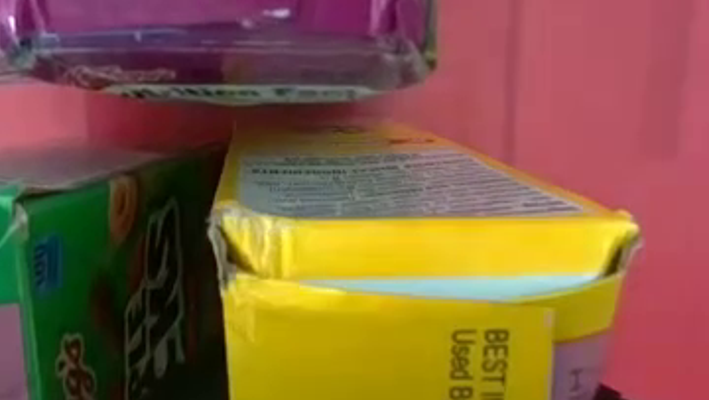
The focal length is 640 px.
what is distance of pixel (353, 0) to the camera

53 millimetres

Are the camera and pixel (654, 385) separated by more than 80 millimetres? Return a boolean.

True

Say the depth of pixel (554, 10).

173 millimetres

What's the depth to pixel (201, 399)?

71 millimetres

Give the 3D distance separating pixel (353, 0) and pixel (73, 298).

48 millimetres

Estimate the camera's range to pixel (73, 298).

73 millimetres

